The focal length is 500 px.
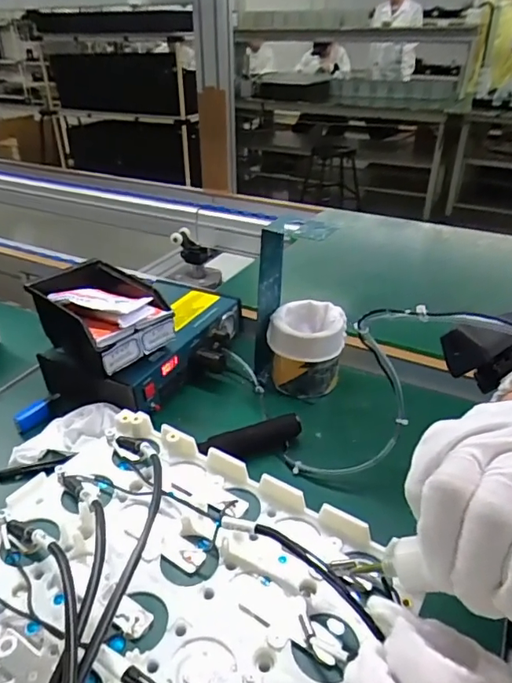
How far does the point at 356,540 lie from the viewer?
0.292 m

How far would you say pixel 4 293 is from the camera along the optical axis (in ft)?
3.343

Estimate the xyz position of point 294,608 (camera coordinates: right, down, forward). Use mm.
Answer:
(19, 136, 254)

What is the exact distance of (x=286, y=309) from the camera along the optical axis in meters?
0.640

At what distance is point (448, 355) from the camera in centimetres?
33.5

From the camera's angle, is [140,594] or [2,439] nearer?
[140,594]

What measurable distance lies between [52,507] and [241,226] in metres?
0.925

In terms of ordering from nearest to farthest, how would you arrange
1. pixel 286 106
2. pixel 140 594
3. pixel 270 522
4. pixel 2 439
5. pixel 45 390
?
pixel 140 594 → pixel 270 522 → pixel 2 439 → pixel 45 390 → pixel 286 106

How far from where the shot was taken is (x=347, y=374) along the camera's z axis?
66.8cm

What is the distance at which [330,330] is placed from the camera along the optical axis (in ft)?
1.943

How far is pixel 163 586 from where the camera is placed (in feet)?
0.883

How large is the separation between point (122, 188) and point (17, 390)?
83.5 centimetres

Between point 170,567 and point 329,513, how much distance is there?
0.315 ft

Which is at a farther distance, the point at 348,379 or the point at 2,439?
the point at 348,379

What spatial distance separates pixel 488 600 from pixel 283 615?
0.350 ft

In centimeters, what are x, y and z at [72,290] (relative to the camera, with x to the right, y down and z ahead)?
(-22.1, -6.2, 60.2)

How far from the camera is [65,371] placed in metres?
0.612

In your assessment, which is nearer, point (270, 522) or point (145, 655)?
point (145, 655)

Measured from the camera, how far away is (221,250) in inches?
48.30

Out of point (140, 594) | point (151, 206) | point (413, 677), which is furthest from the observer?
point (151, 206)

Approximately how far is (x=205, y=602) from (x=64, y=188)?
1360mm

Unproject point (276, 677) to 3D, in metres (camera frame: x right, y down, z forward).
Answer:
(0.009, 0.156, 0.232)

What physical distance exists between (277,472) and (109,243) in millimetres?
1128
